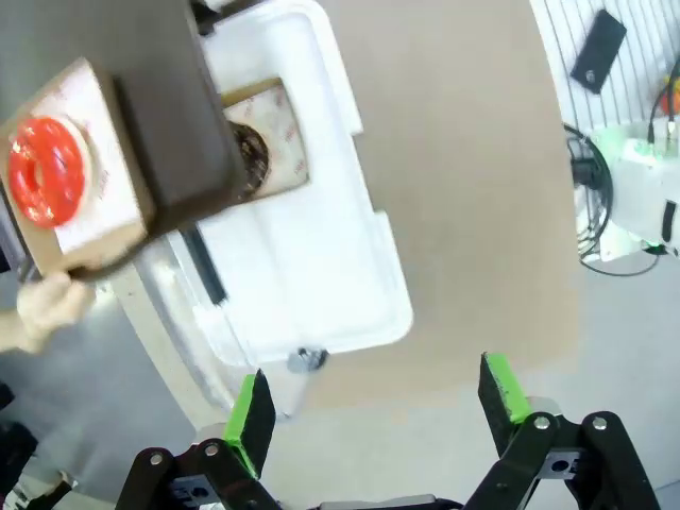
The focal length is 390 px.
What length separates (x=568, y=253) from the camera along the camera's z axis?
1.502 feet

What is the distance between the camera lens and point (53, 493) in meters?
2.675

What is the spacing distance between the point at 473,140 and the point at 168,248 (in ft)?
1.152

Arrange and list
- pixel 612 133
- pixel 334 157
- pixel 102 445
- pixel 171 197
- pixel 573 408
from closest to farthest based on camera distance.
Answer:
1. pixel 171 197
2. pixel 334 157
3. pixel 612 133
4. pixel 573 408
5. pixel 102 445

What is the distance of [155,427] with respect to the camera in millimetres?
2070

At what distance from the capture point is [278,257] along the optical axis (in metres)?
0.501

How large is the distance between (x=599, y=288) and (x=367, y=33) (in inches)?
49.59

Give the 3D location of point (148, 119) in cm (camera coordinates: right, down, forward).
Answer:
(-13.2, -9.7, 23.2)

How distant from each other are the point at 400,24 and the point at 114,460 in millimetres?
3278

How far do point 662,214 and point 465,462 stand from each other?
1412 millimetres

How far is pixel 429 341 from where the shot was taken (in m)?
0.533

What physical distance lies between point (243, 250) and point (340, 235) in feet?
0.435

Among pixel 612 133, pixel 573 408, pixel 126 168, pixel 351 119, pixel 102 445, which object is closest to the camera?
pixel 126 168

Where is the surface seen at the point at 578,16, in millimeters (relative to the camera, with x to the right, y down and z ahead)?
(387, -393, 445)

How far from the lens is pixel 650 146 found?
0.457 metres

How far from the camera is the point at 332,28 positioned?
388 millimetres

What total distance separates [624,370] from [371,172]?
5.161ft

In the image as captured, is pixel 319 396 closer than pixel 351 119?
No

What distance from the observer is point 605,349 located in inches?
49.68

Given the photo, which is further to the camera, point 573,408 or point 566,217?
point 573,408

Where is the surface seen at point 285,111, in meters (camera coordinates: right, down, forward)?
(-0.062, -0.173, 0.423)

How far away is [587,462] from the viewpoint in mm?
77

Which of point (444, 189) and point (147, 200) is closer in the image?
point (147, 200)
